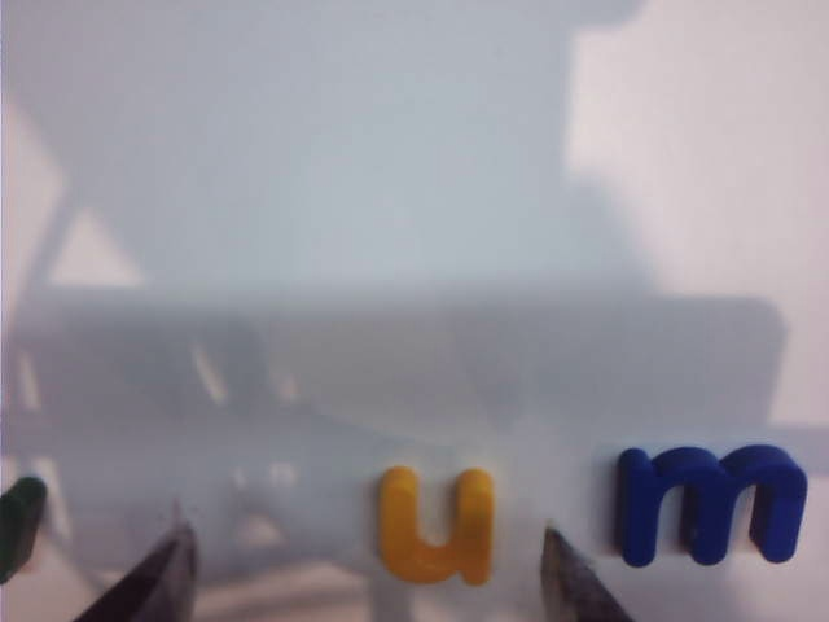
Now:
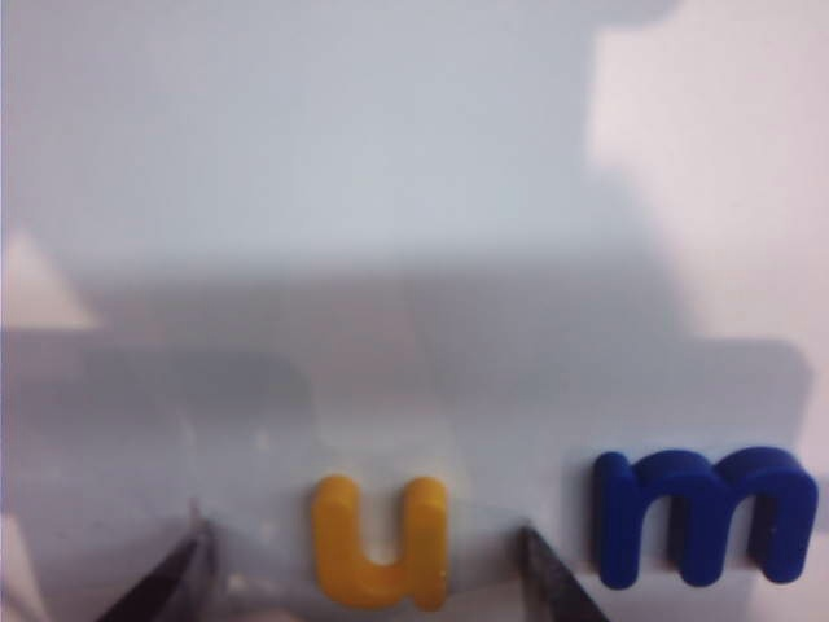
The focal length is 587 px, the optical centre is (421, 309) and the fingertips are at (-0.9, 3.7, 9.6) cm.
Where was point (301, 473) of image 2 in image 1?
[371, 466]
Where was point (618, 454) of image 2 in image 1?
[639, 450]
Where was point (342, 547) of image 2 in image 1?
[404, 527]
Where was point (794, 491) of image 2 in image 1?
[788, 482]
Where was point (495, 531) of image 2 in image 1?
[532, 517]
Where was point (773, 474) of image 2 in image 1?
[771, 468]
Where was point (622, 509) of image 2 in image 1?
[642, 499]
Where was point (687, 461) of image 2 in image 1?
[697, 457]
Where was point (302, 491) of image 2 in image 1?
[372, 481]
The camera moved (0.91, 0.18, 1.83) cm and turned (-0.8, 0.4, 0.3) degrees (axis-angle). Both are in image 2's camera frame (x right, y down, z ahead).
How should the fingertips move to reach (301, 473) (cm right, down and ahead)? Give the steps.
Match in image 1: (371, 466)
Lens distortion: small
Without the rotation = (371, 466) rotated by (0.8, -0.4, -0.3) degrees = (368, 458)
Disparity in x = 368 - 301 = 67 px
Pixels from centre = 368 - 421 = -53 px
Depth = (focal length · move right - pixels from centre · move ahead) / disparity = (587 · 0.91 - (-53) · 1.83) / 67 = (534.17 - (-96.99)) / 67 = 631.16 / 67 = 9.4 cm
Right of the camera = (x - centre x) · depth / focal length = (301 - 421) · 9.4 / 587 = -1.9 cm
Down from the camera = (y - centre y) · depth / focal length = (473 - 309) · 9.4 / 587 = 2.6 cm
From the fingertips = (right, down, depth) - fingertips = (-1.9, 2.6, 9.4) - (-0.9, 3.7, 9.6) = (-1.0, -1.1, -0.2) cm
If I closed now, would that point be between the fingertips? maybe
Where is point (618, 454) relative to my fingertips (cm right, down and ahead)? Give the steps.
Match in image 1: (639, 450)
Lens distortion: small
Without the rotation = (639, 450) rotated by (0.8, -0.4, -0.3) degrees = (634, 440)
Disparity in x = 634 - 618 = 16 px
Pixels from centre = 634 - 421 = 213 px
Depth = (focal length · move right - pixels from centre · move ahead) / disparity = (587 · 0.91 - 213 · 1.83) / 16 = (534.17 - 389.79) / 16 = 144.38 / 16 = 9.0 cm
Right of the camera = (x - centre x) · depth / focal length = (618 - 421) · 9.0 / 587 = 3.0 cm
Down from the camera = (y - centre y) · depth / focal length = (454 - 309) · 9.0 / 587 = 2.2 cm
From the fingertips = (right, down, depth) - fingertips = (3.0, 2.2, 9.0) - (-0.9, 3.7, 9.6) = (3.9, -1.5, -0.6) cm
If I closed now, would that point be between the fingertips? maybe
